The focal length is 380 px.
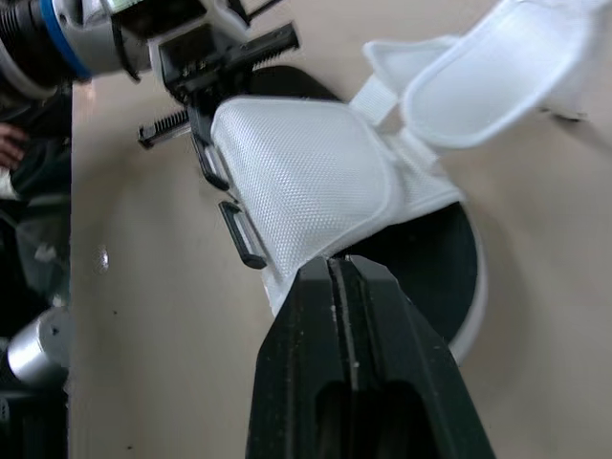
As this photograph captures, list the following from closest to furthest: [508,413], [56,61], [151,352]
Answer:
1. [508,413]
2. [151,352]
3. [56,61]

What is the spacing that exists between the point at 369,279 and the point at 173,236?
0.529 ft

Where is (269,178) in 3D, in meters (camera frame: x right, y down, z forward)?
(-0.015, -0.020, 0.152)

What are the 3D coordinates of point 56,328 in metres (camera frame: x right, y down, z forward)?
(-0.181, 0.073, 0.271)

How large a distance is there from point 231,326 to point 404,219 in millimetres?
86

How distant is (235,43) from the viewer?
22.3 cm

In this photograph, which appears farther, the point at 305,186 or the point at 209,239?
the point at 209,239

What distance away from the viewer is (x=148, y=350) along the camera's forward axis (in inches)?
6.50

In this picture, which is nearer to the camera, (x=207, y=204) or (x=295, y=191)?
(x=295, y=191)

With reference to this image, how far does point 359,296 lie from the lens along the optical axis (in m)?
0.069

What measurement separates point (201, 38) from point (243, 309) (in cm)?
15.7

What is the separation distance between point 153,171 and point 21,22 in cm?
13.2

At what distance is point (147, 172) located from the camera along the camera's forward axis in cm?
25.0

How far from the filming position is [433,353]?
6.1 cm

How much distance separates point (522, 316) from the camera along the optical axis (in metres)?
0.139

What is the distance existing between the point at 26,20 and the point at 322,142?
232 millimetres

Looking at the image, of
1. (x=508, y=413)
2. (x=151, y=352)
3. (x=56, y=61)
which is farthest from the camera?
(x=56, y=61)

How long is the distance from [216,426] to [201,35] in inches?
7.94

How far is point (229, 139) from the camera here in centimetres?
17.2

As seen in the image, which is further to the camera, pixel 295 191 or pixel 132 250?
pixel 132 250

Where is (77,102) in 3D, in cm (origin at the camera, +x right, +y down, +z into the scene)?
(-20.4, -11.3, 33.5)

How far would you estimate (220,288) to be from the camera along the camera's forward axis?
0.583 feet

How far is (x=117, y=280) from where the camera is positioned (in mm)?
197
